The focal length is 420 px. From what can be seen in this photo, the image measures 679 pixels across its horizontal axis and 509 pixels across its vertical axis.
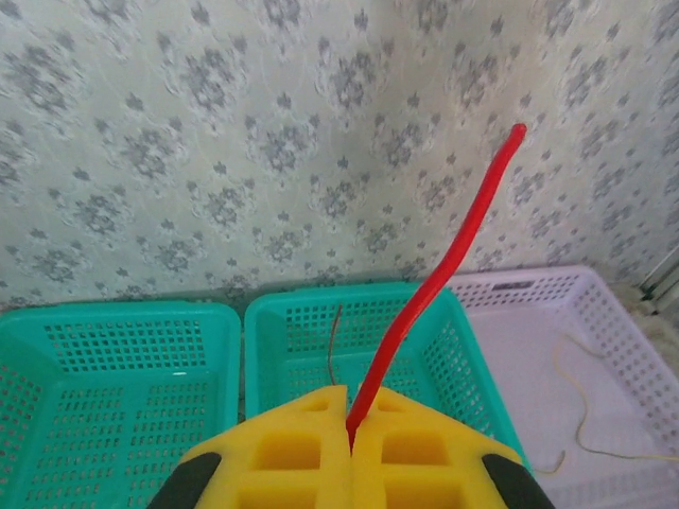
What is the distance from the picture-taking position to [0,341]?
430 mm

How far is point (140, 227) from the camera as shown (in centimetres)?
41.0

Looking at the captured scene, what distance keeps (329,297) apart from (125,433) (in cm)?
27.8

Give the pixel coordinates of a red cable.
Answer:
(431,292)

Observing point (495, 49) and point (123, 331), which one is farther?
point (123, 331)

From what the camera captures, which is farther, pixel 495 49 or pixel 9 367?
pixel 9 367

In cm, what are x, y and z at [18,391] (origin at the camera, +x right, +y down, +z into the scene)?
(-35.3, 14.8, 44.5)

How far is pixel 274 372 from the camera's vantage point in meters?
0.522

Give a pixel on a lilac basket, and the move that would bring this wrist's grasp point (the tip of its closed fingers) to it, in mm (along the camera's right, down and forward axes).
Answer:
[532,277], offset (271, -3, 511)

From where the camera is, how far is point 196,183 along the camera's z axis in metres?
0.388

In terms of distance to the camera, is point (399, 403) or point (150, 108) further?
point (150, 108)

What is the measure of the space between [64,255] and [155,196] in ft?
0.397

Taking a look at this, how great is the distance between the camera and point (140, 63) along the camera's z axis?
30.1 centimetres

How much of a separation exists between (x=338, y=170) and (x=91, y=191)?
226 millimetres

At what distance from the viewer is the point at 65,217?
383 mm

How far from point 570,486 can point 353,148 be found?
46.0 centimetres

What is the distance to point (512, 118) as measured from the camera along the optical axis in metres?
0.411

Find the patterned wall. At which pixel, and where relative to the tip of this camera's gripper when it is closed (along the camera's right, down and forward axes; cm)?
[213, 139], offset (-11.4, -13.5, 26.6)

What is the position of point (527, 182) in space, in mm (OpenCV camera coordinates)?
(214, -85, 485)

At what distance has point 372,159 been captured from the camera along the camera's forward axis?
1.352ft
